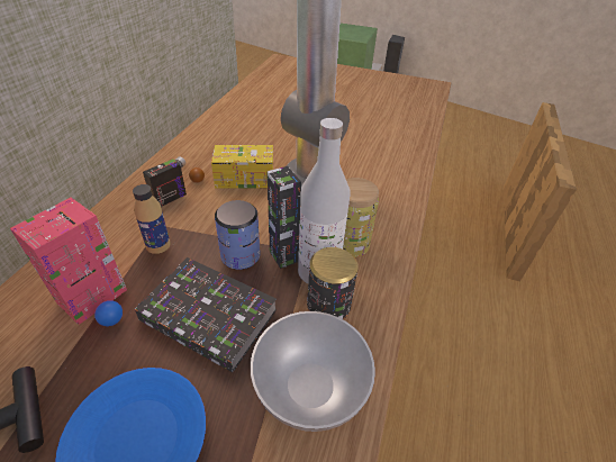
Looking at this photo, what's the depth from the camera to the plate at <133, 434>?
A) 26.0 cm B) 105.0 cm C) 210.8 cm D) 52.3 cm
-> D
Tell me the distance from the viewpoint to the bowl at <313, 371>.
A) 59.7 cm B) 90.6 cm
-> A
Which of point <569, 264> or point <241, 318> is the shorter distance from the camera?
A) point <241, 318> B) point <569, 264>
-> A
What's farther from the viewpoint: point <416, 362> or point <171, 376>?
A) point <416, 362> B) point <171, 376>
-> A
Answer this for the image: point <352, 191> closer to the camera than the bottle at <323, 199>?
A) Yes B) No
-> B
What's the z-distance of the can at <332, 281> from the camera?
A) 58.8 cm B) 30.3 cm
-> A
